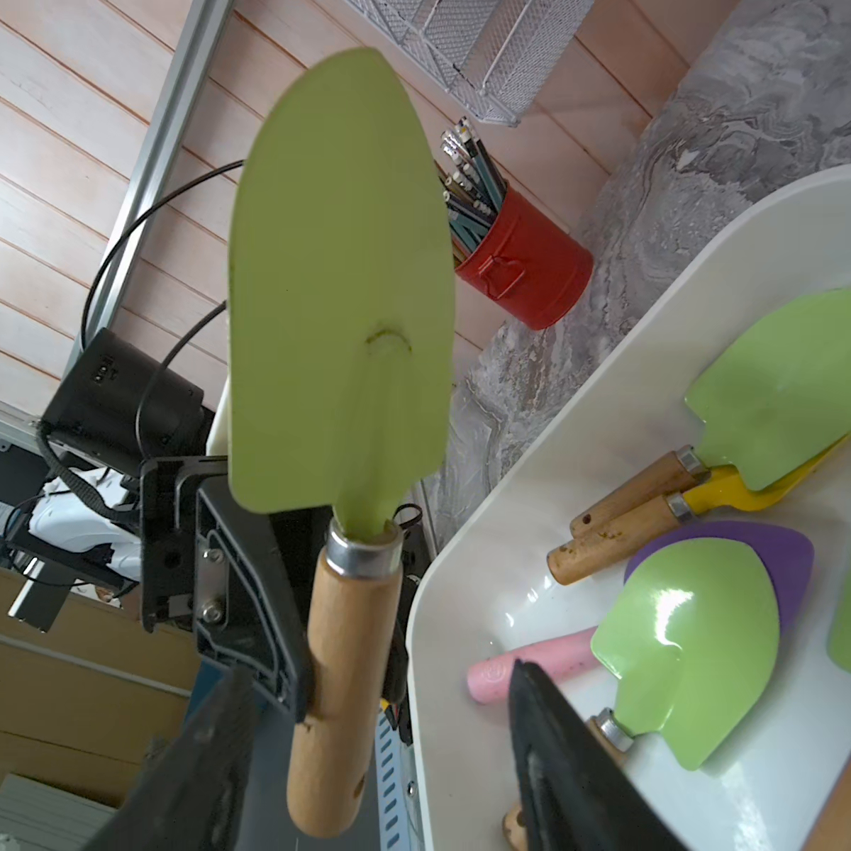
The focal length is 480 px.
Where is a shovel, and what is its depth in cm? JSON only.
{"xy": [340, 261], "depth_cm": 9.2}
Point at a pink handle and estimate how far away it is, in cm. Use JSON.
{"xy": [563, 654], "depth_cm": 28.4}
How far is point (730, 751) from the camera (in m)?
0.21
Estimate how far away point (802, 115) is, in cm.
32.0
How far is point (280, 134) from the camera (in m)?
0.08
